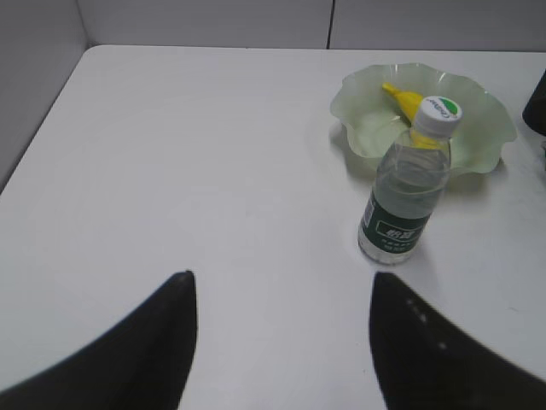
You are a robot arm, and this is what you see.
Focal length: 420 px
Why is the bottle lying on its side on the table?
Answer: It isn't; it's standing upright.
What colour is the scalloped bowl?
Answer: Pale green.
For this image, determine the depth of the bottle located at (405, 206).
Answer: 34.7 cm.
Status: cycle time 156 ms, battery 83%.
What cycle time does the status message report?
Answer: The reported cycle time is 156 ms.
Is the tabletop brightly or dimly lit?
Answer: Brightly lit.
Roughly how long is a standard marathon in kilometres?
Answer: About 42 kilometres.
